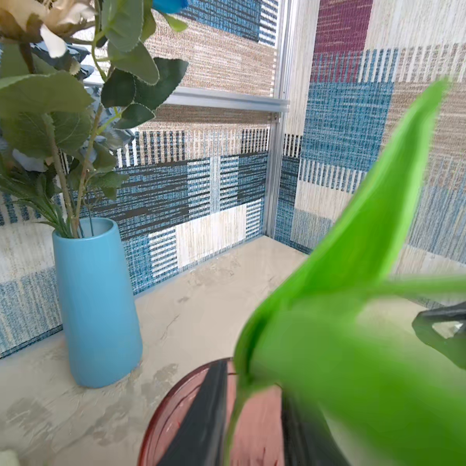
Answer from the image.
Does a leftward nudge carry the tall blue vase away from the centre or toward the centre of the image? Away from the centre
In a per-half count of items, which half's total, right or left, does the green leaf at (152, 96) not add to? Right
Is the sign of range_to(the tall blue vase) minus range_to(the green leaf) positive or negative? Positive
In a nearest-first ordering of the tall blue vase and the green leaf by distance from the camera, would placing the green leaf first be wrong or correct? Correct
